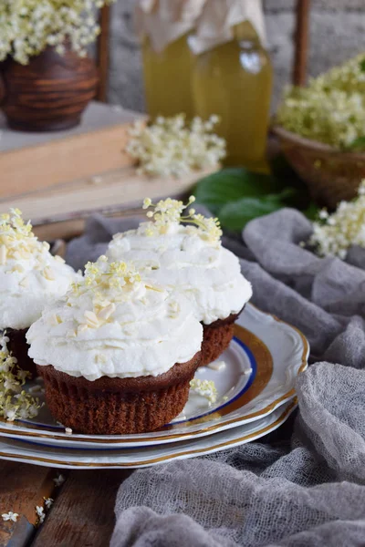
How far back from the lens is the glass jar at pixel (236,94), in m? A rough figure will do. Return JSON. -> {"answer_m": 0.86}
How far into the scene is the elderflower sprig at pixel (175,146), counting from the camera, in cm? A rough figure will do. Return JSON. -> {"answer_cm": 83}
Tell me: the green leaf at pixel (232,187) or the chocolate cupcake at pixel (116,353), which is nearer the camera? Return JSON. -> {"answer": "chocolate cupcake"}
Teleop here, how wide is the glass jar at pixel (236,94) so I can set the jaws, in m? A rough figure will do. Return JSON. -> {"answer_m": 0.06}
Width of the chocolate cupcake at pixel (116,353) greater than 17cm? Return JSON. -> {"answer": false}
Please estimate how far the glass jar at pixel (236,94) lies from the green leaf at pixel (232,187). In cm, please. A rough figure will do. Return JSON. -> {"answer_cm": 10}
